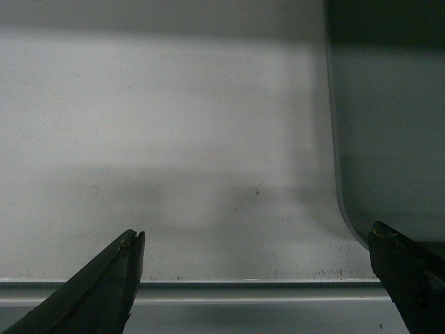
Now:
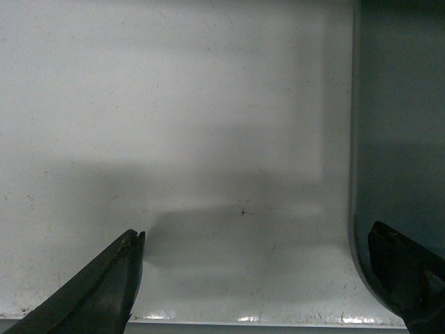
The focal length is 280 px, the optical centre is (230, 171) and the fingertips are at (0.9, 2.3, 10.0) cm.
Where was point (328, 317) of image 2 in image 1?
[330, 273]
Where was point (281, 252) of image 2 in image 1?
[289, 222]
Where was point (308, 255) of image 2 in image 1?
[310, 224]
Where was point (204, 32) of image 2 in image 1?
[221, 64]
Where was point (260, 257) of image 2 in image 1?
[273, 227]
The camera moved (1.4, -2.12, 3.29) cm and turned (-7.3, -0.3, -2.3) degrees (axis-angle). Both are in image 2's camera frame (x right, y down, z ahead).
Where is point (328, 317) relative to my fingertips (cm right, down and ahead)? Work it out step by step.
In image 1: (330, 273)
Lens distortion: small
With the camera's turn undone = (330, 273) rotated by (7.3, 0.3, 2.3) degrees = (325, 238)
Parallax in y = 238 - 317 = -79 px
Pixels from centre = 238 - 171 = 67 px
Depth = (focal length * move down - pixels from centre * move ahead) / parallax = (280 * (-2.12) - 67 * 3.29) / (-79) = (-593.6 - 220.43) / (-79) = -814.03 / (-79) = 10.3 cm
Right of the camera = (x - centre x) * depth / focal length = (328 - 230) * 10.3 / 280 = 3.6 cm
Down from the camera = (y - centre y) * depth / focal length = (317 - 171) * 10.3 / 280 = 5.4 cm
Offset = (right, down, depth) - fingertips = (3.6, 5.4, 10.3) - (0.9, 2.3, 10.0) = (2.7, 3.1, 0.3) cm
Between the fingers? no
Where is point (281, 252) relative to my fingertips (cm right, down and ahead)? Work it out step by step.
In image 1: (289, 222)
Lens distortion: small
With the camera's turn undone = (289, 222) rotated by (7.3, 0.3, 2.3) degrees = (288, 188)
Parallax in y = 188 - 252 = -64 px
Pixels from centre = 188 - 171 = 17 px
Depth = (focal length * move down - pixels from centre * move ahead) / parallax = (280 * (-2.12) - 17 * 3.29) / (-64) = (-593.6 - 55.93) / (-64) = -649.53 / (-64) = 10.1 cm
Right of the camera = (x - centre x) * depth / focal length = (281 - 230) * 10.1 / 280 = 1.8 cm
Down from the camera = (y - centre y) * depth / focal length = (252 - 171) * 10.1 / 280 = 2.9 cm
Offset = (right, down, depth) - fingertips = (1.8, 2.9, 10.1) - (0.9, 2.3, 10.0) = (0.9, 0.6, 0.1) cm
Between the fingers? yes
